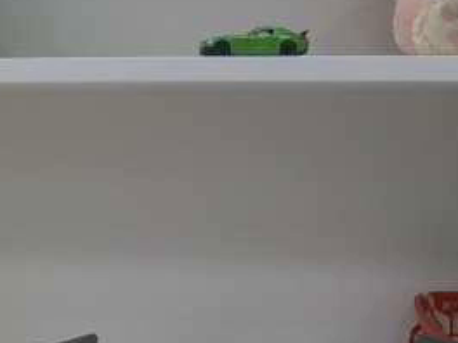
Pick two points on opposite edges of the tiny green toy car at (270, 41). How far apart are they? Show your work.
True size ≈ 7.6 cm
Edges: (205, 41), (307, 41)
Apparent size = 307 - 205 = 102 px
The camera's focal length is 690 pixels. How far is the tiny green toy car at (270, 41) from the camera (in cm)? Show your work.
Distance from the camera = focal length · true size / apparent size = 690 · 7.6 / 102 = 51.4 cm
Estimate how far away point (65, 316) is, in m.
0.774
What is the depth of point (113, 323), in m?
0.769
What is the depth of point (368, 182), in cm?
72.7
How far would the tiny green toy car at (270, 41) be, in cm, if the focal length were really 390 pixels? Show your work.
Distance from the camera = focal length · true size / apparent size = 390 · 7.6 / 102 = 29.1 cm
